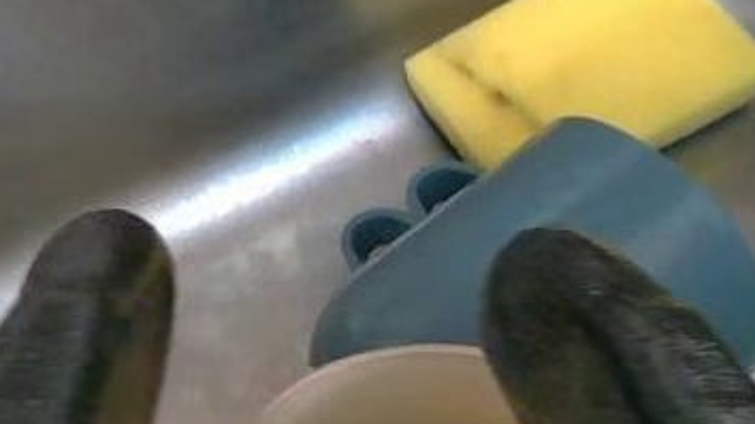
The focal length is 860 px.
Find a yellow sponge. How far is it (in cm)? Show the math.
Pixel: (619, 41)
Endpoints: (458, 148), (714, 2)
Apparent size = √((714 − 458)² + (148 − 2)²) = 295 px
Real size ≈ 9.1 cm
Depth = focal length × real size ÷ apparent size = 860 × 9.1 ÷ 295 = 26.5 cm
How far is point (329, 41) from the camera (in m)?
0.277
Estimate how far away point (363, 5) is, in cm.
27.1
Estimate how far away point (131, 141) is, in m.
0.276
